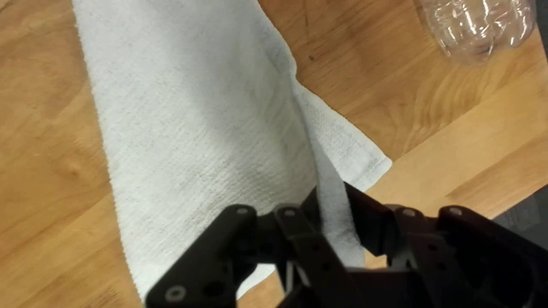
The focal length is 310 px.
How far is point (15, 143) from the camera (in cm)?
26.3
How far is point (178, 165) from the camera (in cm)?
29.1
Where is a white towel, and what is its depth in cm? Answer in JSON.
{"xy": [223, 137], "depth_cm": 28.5}
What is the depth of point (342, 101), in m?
0.29
